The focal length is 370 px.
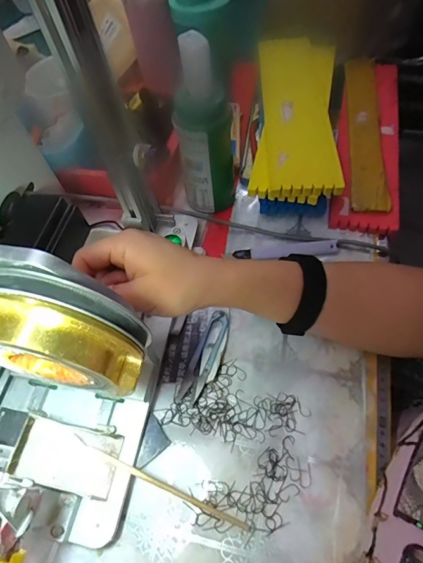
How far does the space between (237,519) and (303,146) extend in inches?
15.10

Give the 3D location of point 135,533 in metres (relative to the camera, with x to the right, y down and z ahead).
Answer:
(-0.065, 0.214, 0.309)

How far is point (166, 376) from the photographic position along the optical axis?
0.367m

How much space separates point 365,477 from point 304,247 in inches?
9.57

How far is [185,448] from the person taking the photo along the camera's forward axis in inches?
13.31

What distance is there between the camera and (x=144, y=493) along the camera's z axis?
0.325 metres

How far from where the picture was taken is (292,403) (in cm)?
35.1

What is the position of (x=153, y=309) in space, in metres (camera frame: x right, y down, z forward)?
(-0.045, 0.022, 0.281)

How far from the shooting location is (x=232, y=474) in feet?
1.058

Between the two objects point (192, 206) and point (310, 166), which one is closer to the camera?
point (310, 166)

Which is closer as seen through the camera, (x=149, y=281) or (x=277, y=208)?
(x=149, y=281)

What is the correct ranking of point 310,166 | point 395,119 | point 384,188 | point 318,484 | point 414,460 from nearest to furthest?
point 414,460
point 318,484
point 310,166
point 384,188
point 395,119

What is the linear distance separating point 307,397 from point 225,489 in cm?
11.1

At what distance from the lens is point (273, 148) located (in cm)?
43.9

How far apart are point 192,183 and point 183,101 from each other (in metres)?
0.096

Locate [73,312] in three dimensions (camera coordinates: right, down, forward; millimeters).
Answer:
(-77, 17, 203)

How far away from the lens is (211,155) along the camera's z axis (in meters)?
0.407

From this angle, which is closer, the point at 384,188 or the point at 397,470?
the point at 397,470

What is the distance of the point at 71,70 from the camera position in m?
0.291

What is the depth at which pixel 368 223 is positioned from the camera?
1.424ft

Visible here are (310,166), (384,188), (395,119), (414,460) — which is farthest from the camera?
(395,119)

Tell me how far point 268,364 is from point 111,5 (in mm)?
650

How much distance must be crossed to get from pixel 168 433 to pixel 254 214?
27.8 cm
